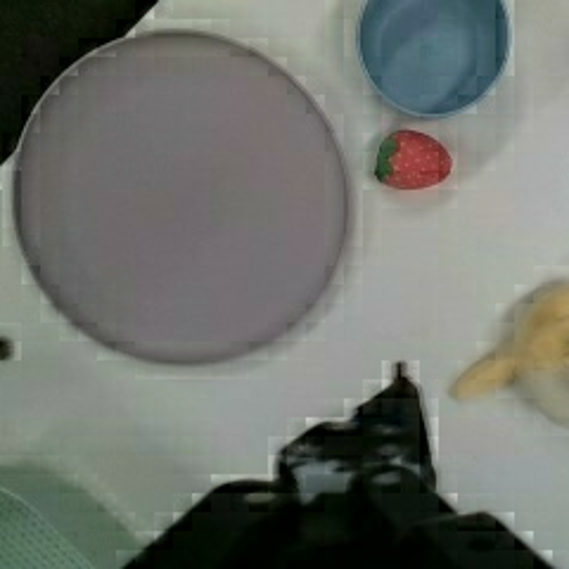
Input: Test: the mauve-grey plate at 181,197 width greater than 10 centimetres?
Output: yes
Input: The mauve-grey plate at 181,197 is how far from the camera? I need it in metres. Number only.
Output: 0.569
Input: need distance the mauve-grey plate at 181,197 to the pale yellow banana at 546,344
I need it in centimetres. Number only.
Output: 30.8
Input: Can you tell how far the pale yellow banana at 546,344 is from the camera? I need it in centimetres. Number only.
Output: 57.6
